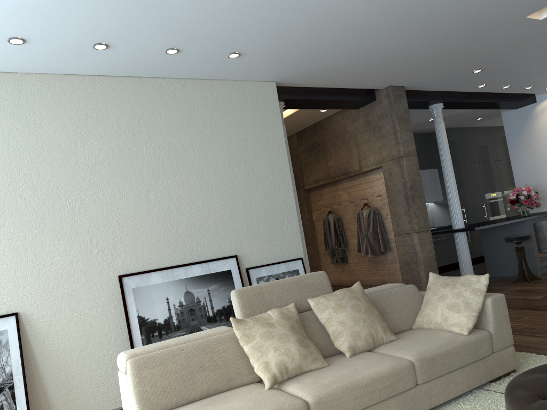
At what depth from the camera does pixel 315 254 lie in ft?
26.9

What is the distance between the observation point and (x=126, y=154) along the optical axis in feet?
14.5

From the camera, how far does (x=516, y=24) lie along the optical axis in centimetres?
481

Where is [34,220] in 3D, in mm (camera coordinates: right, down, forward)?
(-2003, 128, 3970)

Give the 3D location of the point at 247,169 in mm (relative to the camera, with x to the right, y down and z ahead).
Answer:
(-282, -378, 5044)

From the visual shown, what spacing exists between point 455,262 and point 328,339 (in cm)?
735

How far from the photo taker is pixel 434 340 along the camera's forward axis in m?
3.21

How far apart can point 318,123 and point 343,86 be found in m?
1.75

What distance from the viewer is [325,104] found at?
6.32 m

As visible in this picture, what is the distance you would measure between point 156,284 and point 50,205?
1.14m

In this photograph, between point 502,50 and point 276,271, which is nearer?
point 276,271

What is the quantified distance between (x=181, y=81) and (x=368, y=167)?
10.2ft

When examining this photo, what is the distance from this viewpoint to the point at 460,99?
24.4 ft

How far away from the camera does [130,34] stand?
146 inches

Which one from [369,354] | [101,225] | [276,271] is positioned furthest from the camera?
[276,271]

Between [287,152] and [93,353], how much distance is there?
9.24 feet

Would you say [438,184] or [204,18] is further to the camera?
[438,184]

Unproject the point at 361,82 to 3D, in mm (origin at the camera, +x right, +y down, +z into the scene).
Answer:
(1103, -1538, 5944)

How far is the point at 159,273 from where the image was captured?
4405mm

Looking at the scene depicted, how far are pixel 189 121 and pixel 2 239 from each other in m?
2.00

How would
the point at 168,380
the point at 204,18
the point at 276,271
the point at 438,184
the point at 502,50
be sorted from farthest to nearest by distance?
1. the point at 438,184
2. the point at 502,50
3. the point at 276,271
4. the point at 204,18
5. the point at 168,380

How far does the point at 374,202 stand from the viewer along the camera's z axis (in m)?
6.92
